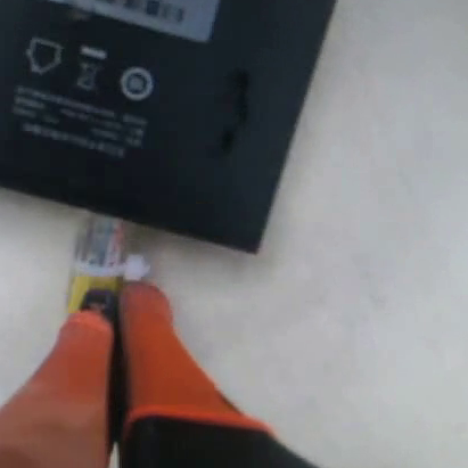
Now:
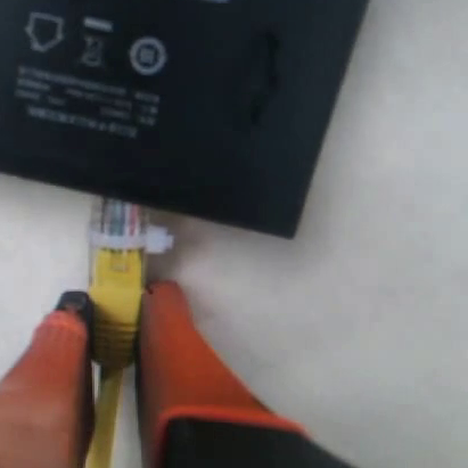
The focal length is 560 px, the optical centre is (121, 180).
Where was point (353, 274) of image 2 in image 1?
[269, 307]
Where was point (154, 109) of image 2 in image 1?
[140, 132]
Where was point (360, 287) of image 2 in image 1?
[274, 319]
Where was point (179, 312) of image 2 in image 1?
on the gripper
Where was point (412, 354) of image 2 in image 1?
[308, 385]
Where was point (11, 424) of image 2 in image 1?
on the gripper
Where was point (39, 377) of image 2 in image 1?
on the gripper
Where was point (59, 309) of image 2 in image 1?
on the gripper
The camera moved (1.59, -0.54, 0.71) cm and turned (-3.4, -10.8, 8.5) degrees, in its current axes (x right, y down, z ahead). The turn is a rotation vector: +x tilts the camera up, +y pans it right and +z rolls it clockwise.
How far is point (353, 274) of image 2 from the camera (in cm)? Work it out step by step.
In image 1: (269, 307)
Lens distortion: small
Corrected for the turn = (269, 307) rotated by (3.4, 10.8, -8.5) degrees = (403, 248)
Shift in x = 403 - 353 = 50 px
Pixels from centre = 403 - 121 = 282 px
Depth = (focal length * move right - pixels from centre * move ahead) / shift = (560 * 1.59 - 282 * 0.71) / 50 = (890.4 - 200.22) / 50 = 690.18 / 50 = 13.8 cm
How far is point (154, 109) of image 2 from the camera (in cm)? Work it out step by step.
In image 1: (140, 132)
Lens distortion: small
Corrected for the turn = (140, 132) rotated by (3.4, 10.8, -8.5) degrees = (238, 86)
Shift in x = 238 - 154 = 84 px
Pixels from centre = 238 - 121 = 117 px
Depth = (focal length * move right - pixels from centre * move ahead) / shift = (560 * 1.59 - 117 * 0.71) / 84 = (890.4 - 83.07) / 84 = 807.33 / 84 = 9.6 cm
